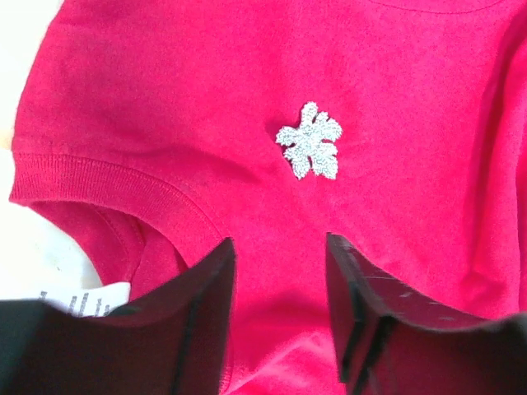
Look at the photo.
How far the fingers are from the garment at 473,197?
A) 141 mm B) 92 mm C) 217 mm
A) 141 mm
